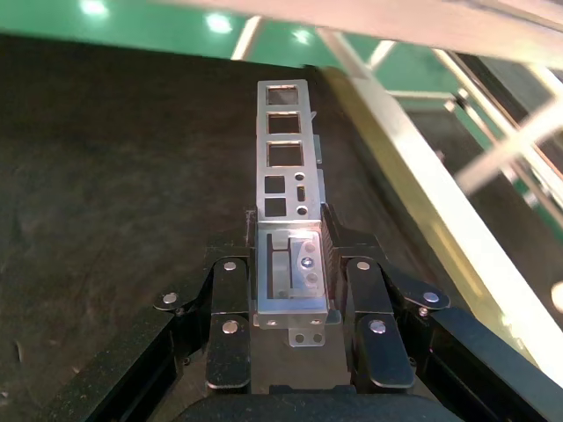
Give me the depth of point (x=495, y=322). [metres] 0.367 meters
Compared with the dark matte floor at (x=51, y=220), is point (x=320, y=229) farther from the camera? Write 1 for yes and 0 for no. 0
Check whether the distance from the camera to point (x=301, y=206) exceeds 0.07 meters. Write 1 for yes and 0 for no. 1
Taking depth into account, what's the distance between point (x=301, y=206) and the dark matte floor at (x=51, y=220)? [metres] 0.152 meters
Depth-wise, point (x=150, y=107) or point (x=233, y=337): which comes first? Point (x=233, y=337)
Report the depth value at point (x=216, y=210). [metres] 0.279 meters
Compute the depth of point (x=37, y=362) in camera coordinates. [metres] 0.179 meters
